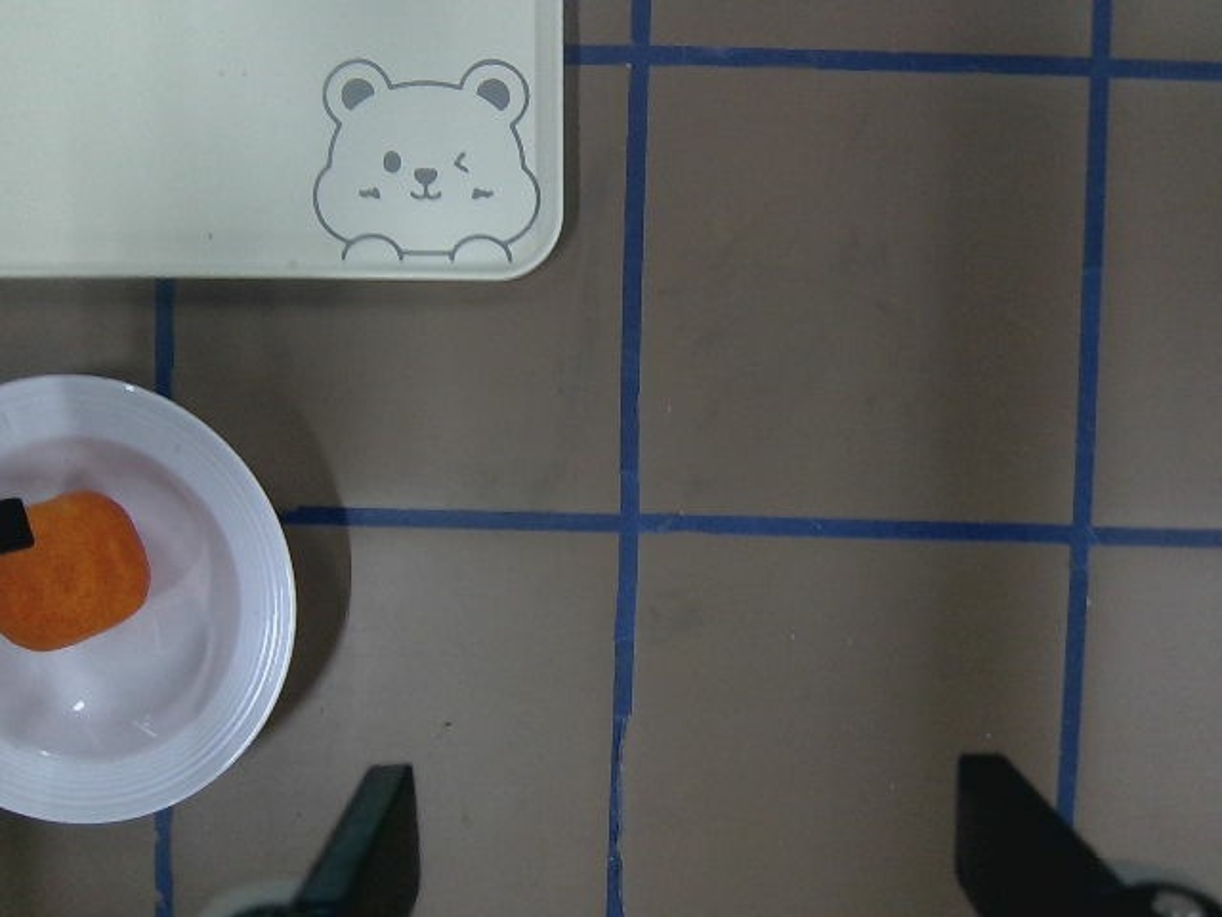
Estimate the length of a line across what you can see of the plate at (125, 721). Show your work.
Real span ≈ 21.2 cm
Edges: (147, 392), (147, 812)
Span in pixels = 812 - 392 = 420 px
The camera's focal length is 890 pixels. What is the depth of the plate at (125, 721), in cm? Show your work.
Distance = focal length · real span / span in pixels = 890 · 21.2 / 420 = 44.9 cm
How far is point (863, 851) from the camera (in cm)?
47.5
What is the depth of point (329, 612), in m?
0.471
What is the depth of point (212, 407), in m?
0.465
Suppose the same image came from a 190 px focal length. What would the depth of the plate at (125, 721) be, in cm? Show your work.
Distance = focal length · real span / span in pixels = 190 · 21.2 / 420 = 9.6 cm
